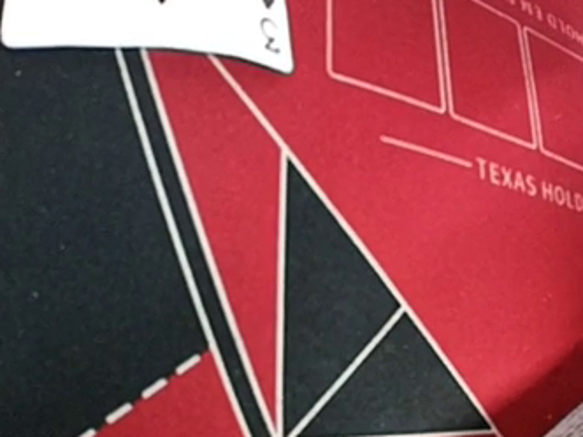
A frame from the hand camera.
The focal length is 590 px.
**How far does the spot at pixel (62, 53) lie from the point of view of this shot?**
Maybe 10.3cm.

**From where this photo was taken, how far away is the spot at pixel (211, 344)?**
10.4cm, roughly.

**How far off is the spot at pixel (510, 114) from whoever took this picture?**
Somewhere near 16.2cm.

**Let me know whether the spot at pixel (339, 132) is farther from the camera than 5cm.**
yes

